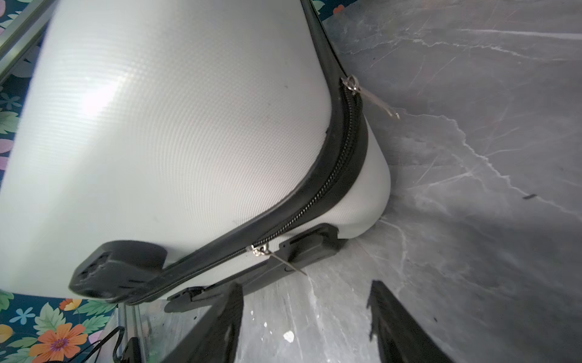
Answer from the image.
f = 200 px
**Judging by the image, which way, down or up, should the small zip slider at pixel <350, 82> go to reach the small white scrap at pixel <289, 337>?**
Down

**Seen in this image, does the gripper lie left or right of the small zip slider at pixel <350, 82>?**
Left

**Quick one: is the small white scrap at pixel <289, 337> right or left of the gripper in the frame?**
Left

